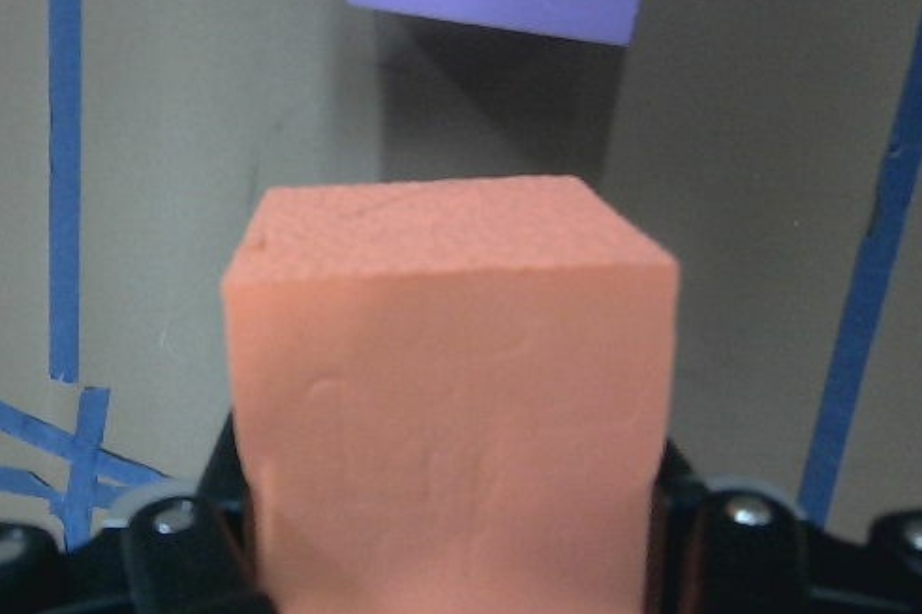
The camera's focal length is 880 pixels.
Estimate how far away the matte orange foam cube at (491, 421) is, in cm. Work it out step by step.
Real size ≈ 5.7 cm
Endpoints: (237, 421), (665, 421)
Size in the image = 665 − 237 = 428 px
Depth = focal length × real size ÷ size in the image = 880 × 5.7 ÷ 428 = 11.7 cm
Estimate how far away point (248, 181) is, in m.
0.265
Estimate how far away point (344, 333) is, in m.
0.113
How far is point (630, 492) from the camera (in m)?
0.119
